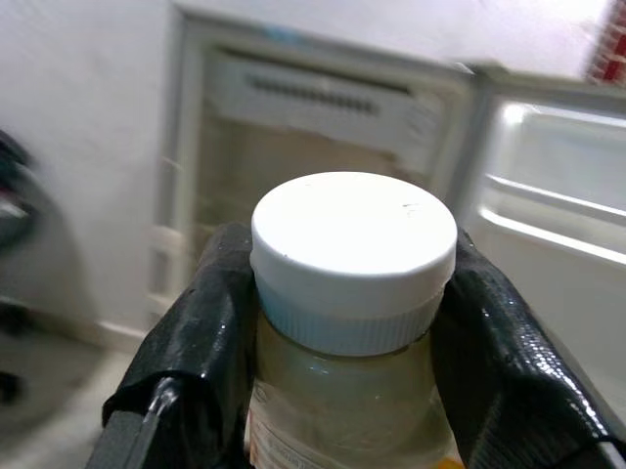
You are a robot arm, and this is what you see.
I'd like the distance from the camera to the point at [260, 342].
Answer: 7.4 centimetres
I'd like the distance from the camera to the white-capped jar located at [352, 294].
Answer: 5.8 centimetres
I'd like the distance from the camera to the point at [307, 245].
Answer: 6.2 centimetres
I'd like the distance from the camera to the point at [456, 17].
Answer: 86.0 centimetres
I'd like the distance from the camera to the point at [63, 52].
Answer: 88.3 centimetres
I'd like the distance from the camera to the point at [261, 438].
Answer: 8.5 centimetres
